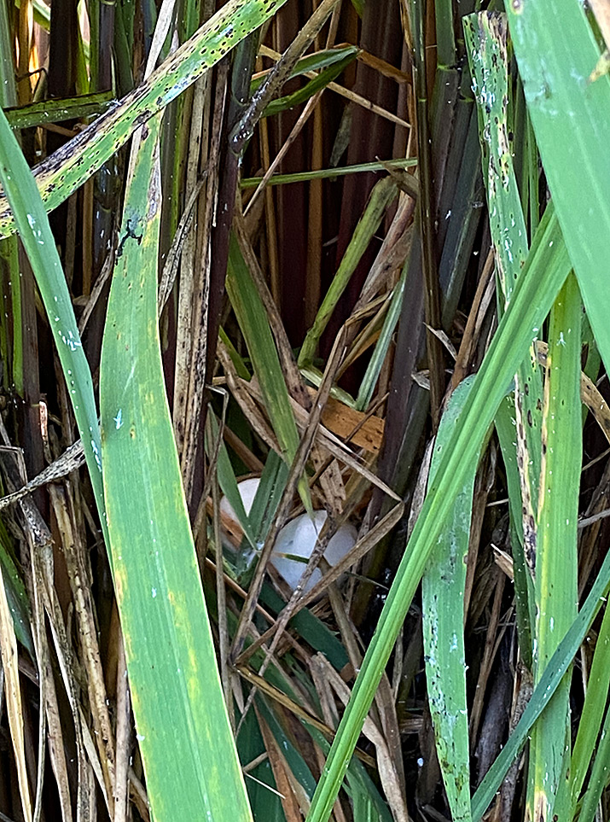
Pixel [467, 237] vs pixel [597, 276]: how much deeper into the scene is the first?
A) 0.322 m
B) 0.207 m
C) 0.133 m
C

Distance, the green grass blade at [509, 271] to the brown flat leaf fragment at [351, 422]?
A) 0.169 m
B) 0.336 m
C) 0.120 m
D) 0.238 m
A

Distance of the green grass blade at [509, 271] from the lens?
A) 0.207 m
B) 0.130 m
C) 0.328 m
C

Farther one, the brown flat leaf fragment at [351, 422] or pixel [550, 100]?
A) the brown flat leaf fragment at [351, 422]
B) pixel [550, 100]
A

What's the as-the-crow-flies distance from pixel [467, 237] to pixel [561, 515]?
A) 0.118 m
B) 0.060 m
C) 0.233 m
D) 0.030 m
A

How far is pixel [597, 276] to pixel [550, 100]?
A) 0.041 m
B) 0.024 m
A

So how far away from us is pixel [561, 515] in this picture?
A) 0.049 m
B) 0.171 m
C) 0.320 m
D) 0.092 m
C

